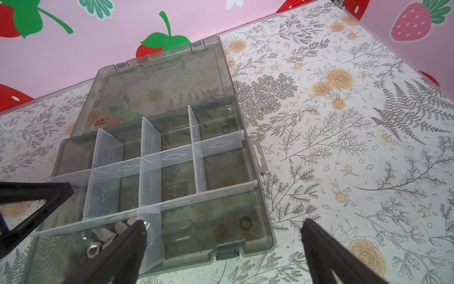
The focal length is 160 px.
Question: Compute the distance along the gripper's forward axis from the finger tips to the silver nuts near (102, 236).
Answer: 83 mm.

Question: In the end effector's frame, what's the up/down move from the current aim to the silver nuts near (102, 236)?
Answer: Down by 130 mm.

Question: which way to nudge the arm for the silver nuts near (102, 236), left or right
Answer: Left.

